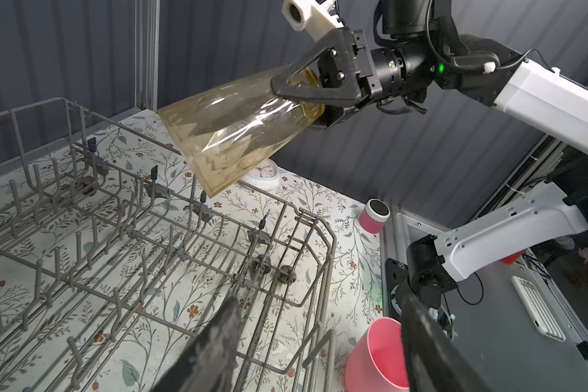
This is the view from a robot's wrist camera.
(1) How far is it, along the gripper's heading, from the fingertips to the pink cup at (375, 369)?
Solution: Roughly 120 mm.
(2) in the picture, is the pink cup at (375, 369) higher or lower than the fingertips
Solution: Lower.
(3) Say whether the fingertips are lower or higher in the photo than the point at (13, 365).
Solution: Higher.
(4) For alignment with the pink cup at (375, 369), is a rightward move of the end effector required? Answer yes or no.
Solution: yes
